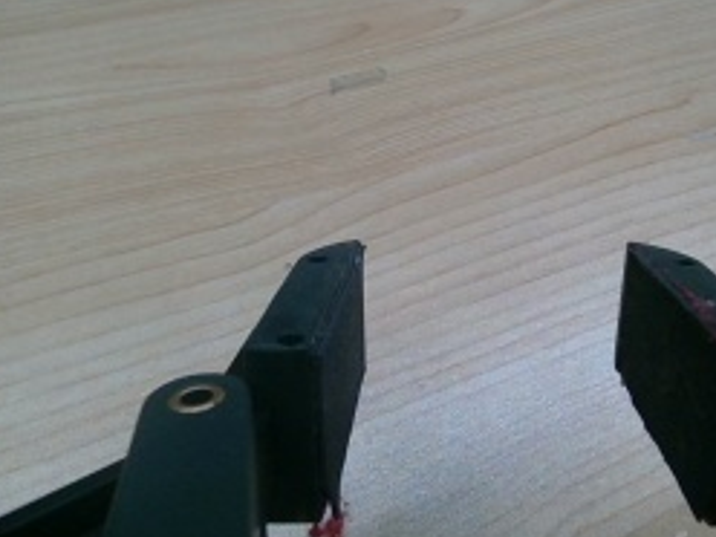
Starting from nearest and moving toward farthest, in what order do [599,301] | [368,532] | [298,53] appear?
[368,532], [599,301], [298,53]

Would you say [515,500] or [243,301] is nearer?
[515,500]

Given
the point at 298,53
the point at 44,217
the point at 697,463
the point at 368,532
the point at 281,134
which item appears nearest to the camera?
the point at 697,463

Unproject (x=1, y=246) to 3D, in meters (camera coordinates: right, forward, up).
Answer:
(-0.096, 0.182, 0.006)

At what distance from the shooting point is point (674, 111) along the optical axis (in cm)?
21.3

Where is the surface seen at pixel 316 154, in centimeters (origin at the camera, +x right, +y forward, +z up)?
(-1.3, 20.4, 3.7)

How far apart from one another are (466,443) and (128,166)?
13.5 centimetres

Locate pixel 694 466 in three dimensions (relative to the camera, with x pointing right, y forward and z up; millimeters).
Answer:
(42, 75, -25)

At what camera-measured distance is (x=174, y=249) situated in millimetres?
178

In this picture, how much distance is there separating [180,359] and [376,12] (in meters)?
0.18

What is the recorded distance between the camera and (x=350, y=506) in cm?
12.8

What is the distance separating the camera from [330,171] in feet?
0.65

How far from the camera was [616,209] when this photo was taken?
18.2 centimetres

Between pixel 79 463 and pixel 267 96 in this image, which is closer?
pixel 79 463

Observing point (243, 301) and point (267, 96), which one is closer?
point (243, 301)

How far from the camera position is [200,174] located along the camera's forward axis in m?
0.20

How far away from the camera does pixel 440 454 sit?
134mm

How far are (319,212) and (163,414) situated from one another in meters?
0.12

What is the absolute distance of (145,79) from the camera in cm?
23.6

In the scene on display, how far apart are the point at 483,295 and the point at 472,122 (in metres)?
0.08

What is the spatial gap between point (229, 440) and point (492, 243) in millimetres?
125

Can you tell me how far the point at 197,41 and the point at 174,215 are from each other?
99 mm

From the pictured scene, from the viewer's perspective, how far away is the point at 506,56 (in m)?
0.24
